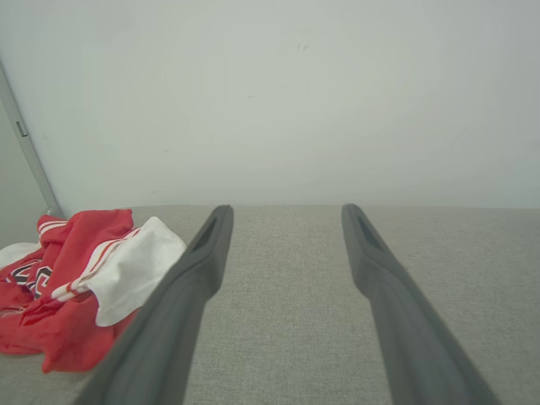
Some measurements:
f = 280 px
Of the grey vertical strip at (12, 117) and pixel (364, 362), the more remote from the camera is the grey vertical strip at (12, 117).
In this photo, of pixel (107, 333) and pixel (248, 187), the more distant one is pixel (248, 187).
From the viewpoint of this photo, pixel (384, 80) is 537 millimeters away.
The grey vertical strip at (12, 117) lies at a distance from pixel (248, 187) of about 570 millimeters.
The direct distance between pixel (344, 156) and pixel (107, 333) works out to 534 millimeters.
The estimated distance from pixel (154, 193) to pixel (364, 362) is 657 millimeters.
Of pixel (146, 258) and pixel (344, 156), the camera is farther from pixel (344, 156).
